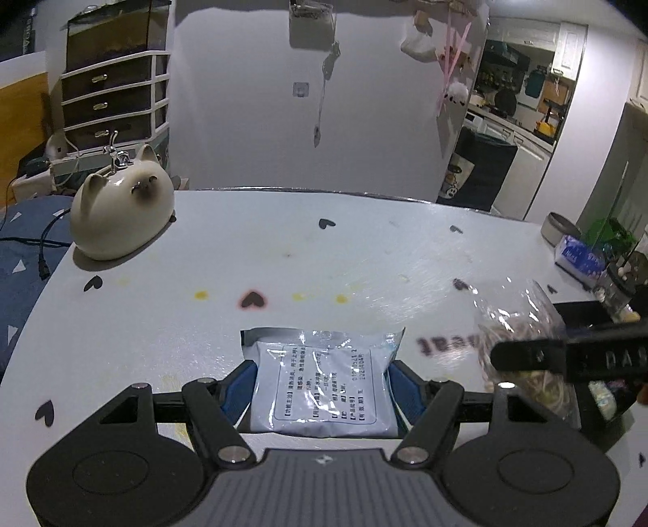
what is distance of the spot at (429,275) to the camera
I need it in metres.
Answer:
0.425 m.
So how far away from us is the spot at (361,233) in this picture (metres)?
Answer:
0.475 m.
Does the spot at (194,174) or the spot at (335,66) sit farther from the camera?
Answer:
The spot at (194,174).
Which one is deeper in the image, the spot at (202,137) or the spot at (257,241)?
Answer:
The spot at (202,137).
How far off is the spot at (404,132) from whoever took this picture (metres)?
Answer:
1.052 m.
